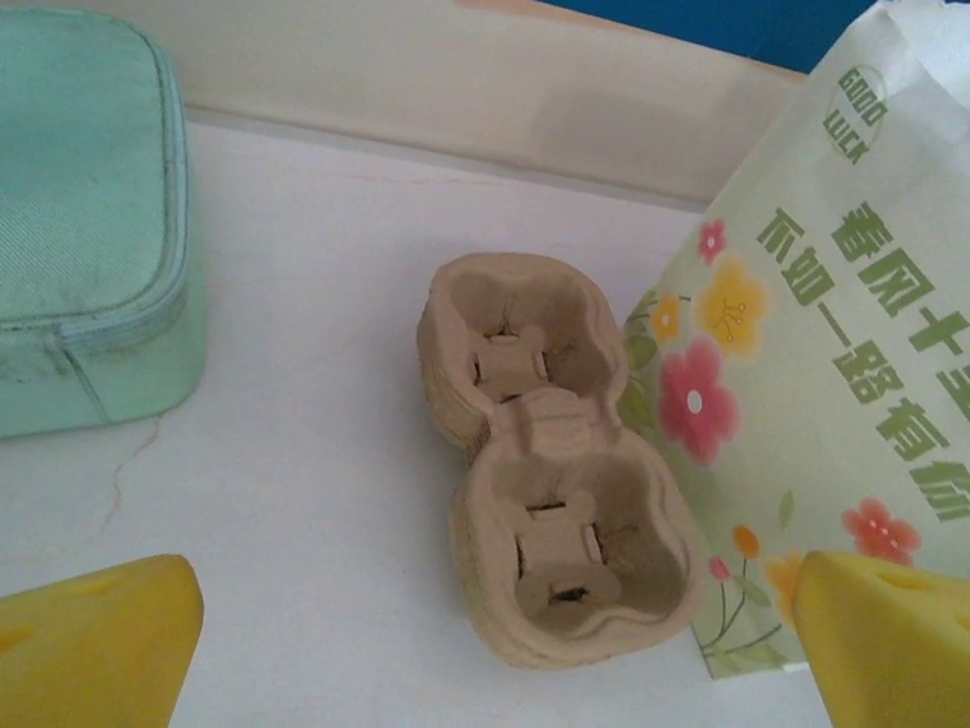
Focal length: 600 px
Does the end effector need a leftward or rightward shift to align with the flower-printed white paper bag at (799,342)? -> Right, as far as I can tell.
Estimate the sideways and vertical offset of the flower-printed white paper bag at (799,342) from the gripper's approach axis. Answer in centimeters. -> Shift 13.0 centimeters to the right and 2.8 centimeters down.
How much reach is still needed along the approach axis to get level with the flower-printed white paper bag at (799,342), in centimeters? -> It's 16.1 centimeters.
